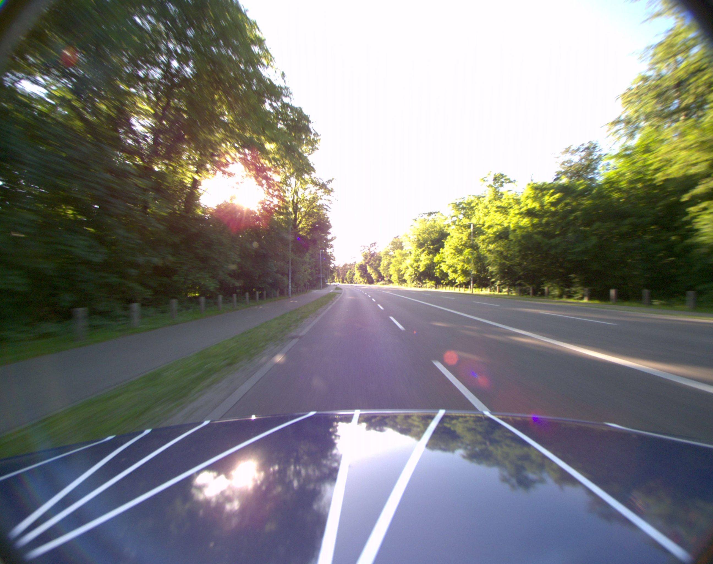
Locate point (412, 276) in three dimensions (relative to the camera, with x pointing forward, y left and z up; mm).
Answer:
(57865, -12625, 1993)

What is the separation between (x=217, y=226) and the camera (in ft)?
51.2

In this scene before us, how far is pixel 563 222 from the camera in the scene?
16.9m

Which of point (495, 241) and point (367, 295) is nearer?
point (495, 241)

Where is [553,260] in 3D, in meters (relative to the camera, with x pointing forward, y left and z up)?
(16.63, -13.01, 1.59)

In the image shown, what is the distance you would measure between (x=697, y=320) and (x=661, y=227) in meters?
10.3

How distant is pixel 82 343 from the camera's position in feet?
21.4

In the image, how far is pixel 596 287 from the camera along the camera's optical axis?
1635cm

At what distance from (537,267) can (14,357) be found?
27.5 metres

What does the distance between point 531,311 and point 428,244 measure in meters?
38.1

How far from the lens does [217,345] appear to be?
6.81m

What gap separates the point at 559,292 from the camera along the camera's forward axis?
18393 millimetres

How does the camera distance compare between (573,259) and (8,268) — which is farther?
(573,259)

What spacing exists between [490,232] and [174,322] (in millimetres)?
24280

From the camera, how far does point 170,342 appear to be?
710cm

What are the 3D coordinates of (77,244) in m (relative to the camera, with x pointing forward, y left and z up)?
(6.31, 7.08, 1.01)

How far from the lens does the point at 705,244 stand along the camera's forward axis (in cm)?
1075

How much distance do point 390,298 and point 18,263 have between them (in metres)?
20.6

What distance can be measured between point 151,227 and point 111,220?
1.07 m

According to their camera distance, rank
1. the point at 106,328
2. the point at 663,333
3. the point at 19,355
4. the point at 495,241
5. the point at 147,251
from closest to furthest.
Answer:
the point at 19,355, the point at 663,333, the point at 106,328, the point at 147,251, the point at 495,241

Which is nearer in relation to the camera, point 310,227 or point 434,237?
point 310,227

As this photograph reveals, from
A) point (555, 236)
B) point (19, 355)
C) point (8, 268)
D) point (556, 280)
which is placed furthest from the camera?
point (556, 280)

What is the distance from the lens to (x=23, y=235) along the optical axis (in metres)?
5.65
